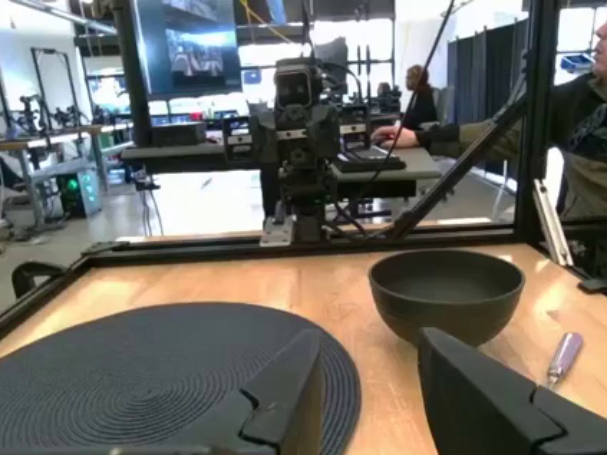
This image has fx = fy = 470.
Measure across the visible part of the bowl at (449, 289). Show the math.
Actual span ≈ 12.4 cm
Edge pixels: (373, 296), (518, 299)
Span in the image = √((518 - 373)² + (299 - 296)²) = 145 px
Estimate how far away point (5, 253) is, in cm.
375.2
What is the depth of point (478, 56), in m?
4.198
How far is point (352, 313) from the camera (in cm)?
54.2
